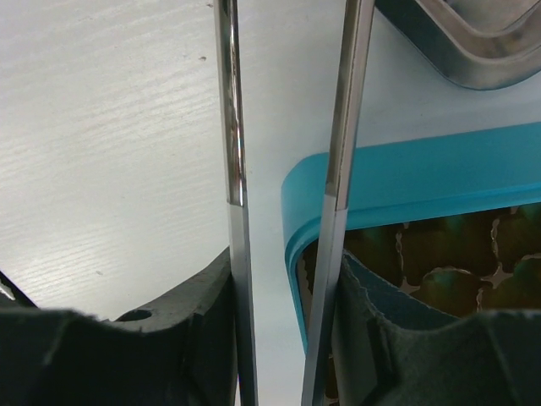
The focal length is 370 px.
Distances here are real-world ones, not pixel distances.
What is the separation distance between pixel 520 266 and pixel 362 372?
0.14 m

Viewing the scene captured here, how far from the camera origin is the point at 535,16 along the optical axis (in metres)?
0.14

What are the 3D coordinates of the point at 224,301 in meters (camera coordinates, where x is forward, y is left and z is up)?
(0.091, 0.011, -0.024)

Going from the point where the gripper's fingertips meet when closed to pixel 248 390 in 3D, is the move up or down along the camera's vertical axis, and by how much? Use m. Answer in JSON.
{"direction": "down", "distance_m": 0.040}

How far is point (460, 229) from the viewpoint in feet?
0.55

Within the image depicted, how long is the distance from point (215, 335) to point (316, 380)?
4.3 centimetres

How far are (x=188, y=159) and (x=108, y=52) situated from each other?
0.06 m

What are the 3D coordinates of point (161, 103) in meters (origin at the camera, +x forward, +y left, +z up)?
(0.167, 0.049, 0.045)

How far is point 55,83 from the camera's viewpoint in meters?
0.16

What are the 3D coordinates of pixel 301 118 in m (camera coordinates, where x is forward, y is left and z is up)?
(0.171, -0.015, 0.039)

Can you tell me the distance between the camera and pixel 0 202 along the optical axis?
7.68 inches

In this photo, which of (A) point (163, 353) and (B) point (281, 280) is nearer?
(A) point (163, 353)

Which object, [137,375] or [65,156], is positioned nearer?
[137,375]

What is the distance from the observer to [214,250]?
0.703 feet

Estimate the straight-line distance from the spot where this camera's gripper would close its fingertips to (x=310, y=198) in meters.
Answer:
0.02

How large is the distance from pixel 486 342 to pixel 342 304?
66mm

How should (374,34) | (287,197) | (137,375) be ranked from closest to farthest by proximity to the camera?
1. (137,375)
2. (374,34)
3. (287,197)

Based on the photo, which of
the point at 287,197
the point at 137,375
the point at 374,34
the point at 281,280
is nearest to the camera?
the point at 137,375

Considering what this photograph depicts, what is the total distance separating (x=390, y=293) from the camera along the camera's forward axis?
0.286 feet

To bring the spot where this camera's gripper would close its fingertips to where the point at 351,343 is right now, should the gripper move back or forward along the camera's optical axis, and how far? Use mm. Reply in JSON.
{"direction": "back", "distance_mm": 67}

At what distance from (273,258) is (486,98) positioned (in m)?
0.14

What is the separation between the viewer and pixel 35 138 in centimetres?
17.6

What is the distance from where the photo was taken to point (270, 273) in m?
0.22

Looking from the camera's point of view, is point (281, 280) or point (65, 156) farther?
point (281, 280)

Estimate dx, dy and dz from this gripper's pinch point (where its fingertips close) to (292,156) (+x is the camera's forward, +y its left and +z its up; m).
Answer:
(0.032, -0.005, 0.040)

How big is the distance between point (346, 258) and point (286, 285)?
0.12m

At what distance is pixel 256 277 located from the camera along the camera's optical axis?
0.23 m
